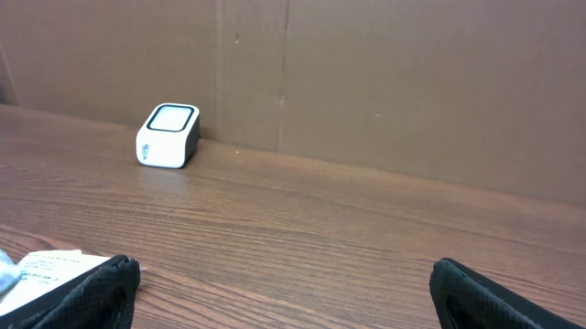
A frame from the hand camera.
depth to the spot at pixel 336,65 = 56.9 cm
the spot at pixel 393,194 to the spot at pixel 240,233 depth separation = 13.9 cm
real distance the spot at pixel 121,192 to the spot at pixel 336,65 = 43.7 cm
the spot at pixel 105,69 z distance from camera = 69.8 cm
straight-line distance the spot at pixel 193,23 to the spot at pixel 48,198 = 41.0 cm
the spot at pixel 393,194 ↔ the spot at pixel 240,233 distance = 29.3 cm
